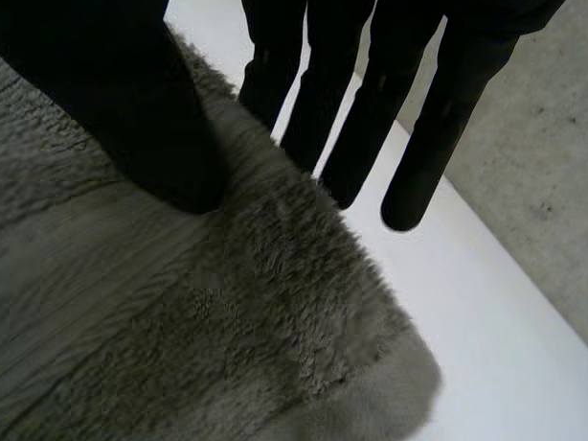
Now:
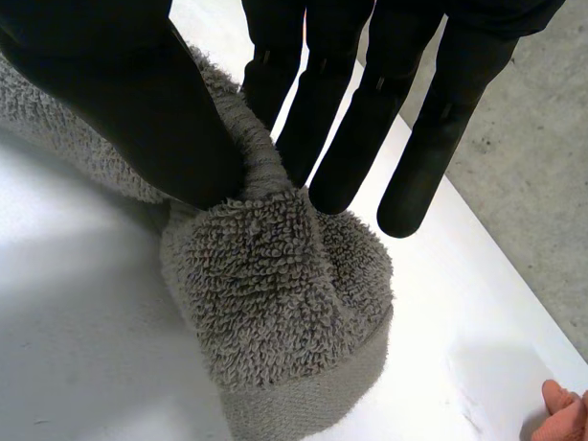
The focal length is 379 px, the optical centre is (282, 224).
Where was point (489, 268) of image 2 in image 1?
[570, 360]
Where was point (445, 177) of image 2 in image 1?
[500, 245]
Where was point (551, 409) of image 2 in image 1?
out of view
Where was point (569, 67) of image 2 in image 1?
out of view
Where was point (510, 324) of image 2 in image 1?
out of view
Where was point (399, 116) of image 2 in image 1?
[444, 178]
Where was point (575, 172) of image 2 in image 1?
out of view
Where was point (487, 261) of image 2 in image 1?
[565, 349]
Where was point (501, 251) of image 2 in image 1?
[574, 333]
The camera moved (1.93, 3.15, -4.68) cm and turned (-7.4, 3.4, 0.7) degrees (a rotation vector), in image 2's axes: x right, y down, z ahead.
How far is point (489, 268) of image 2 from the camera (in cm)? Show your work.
Same point in image 1: (570, 360)
Lens distortion: small
Corrected for the turn = (570, 360) rotated by (7.4, -3.4, -0.7) degrees = (528, 300)
Shift in x = 528 - 489 = 39 px
Pixels from centre = 528 - 282 = 246 px
Depth = (focal length * move right - pixels from centre * move ahead) / shift = (379 * 1.93 - 246 * (-4.68)) / 39 = (731.47 - (-1151.28)) / 39 = 1882.75 / 39 = 48.3 cm
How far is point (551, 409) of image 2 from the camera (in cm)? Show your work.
Same point in image 1: out of view, so can't triangulate
Depth by eye ~ 34.0 cm
